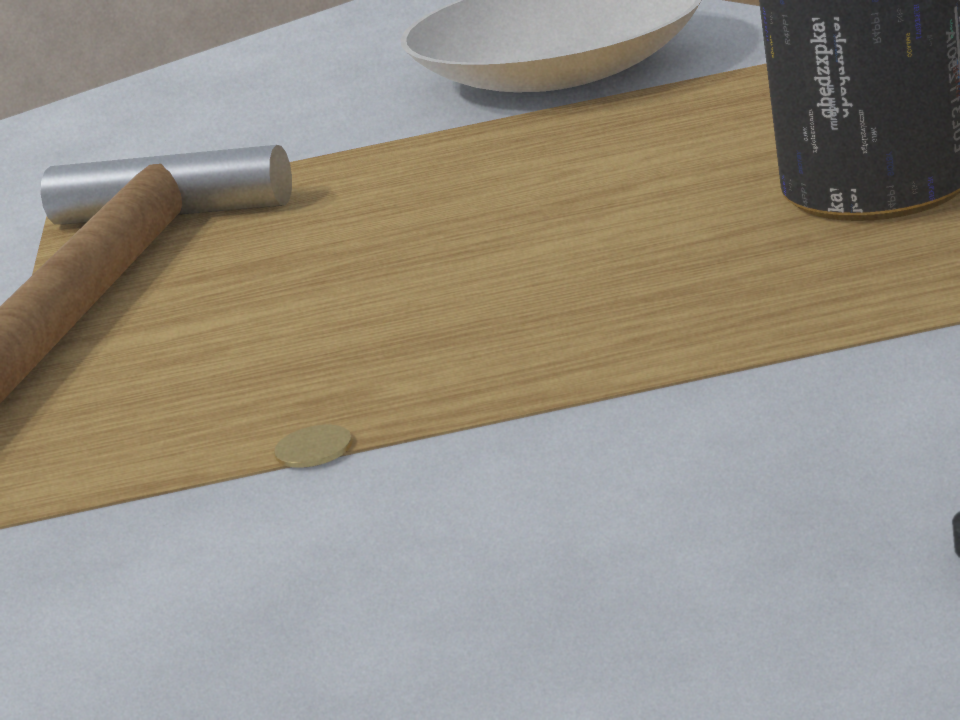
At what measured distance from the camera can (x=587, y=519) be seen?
0.56 metres

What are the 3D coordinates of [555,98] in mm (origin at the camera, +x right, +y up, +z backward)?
(36, 125, -927)

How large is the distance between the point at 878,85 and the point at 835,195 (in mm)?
46

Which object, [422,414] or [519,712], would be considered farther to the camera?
[422,414]

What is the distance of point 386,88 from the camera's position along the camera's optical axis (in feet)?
3.25

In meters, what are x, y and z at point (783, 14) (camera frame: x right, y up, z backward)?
(0.110, 0.125, -0.699)

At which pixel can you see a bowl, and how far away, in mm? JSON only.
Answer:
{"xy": [542, 37], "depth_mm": 1004}

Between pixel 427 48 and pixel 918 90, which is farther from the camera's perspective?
pixel 427 48

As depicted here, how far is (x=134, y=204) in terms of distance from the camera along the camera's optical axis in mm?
814

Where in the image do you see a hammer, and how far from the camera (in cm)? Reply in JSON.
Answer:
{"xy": [122, 232], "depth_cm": 79.5}

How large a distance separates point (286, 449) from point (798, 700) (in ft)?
0.73

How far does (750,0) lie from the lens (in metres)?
3.39

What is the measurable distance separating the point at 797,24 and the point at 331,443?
230 mm

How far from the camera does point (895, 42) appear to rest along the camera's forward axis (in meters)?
0.69

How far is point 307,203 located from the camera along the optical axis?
2.783ft

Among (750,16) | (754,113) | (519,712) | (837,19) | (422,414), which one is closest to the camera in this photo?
(519,712)

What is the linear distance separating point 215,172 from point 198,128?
15.0 centimetres

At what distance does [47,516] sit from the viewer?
61.8 cm

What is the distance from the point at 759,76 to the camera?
2.949 feet
